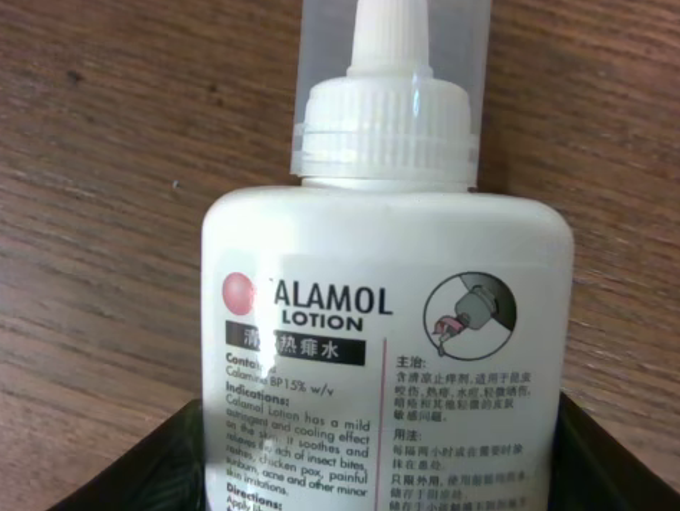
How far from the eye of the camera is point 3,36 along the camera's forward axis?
3.84 inches

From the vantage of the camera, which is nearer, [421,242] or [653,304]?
[421,242]

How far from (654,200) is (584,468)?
57 mm

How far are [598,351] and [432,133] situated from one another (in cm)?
6.3

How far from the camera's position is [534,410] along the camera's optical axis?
0.234 feet

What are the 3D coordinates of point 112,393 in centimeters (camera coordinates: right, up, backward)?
(-5.1, -3.1, -10.6)

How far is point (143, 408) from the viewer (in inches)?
4.18

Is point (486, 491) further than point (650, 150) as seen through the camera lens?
No

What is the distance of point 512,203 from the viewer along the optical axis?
2.69 inches

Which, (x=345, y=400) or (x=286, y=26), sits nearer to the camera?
(x=345, y=400)

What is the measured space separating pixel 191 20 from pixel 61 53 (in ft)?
0.094

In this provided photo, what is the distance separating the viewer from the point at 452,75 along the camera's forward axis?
90 millimetres

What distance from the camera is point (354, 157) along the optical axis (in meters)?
0.072

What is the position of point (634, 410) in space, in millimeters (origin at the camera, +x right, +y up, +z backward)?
(64, -34, -100)

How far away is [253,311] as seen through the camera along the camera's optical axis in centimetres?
7.1

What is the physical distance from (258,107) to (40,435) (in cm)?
9.0

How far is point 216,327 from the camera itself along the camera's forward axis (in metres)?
0.075

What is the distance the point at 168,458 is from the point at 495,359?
5.4 centimetres

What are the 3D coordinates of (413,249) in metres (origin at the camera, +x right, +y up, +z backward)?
(0.010, 0.001, -0.065)

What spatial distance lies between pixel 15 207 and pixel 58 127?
0.067 feet

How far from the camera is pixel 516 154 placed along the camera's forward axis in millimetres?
94
